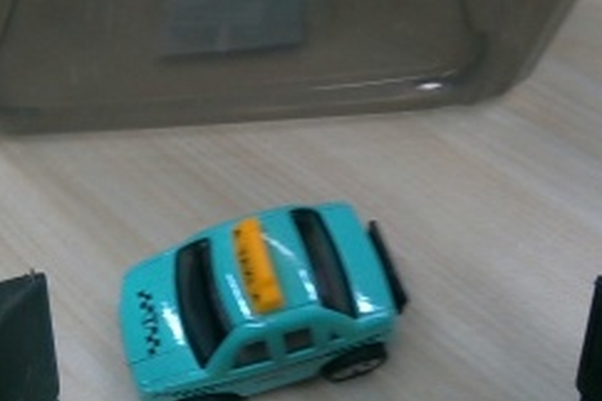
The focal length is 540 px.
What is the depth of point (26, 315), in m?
0.073
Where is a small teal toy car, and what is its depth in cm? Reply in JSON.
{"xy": [261, 308], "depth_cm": 11.1}
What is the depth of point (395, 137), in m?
0.165
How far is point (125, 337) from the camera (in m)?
0.125
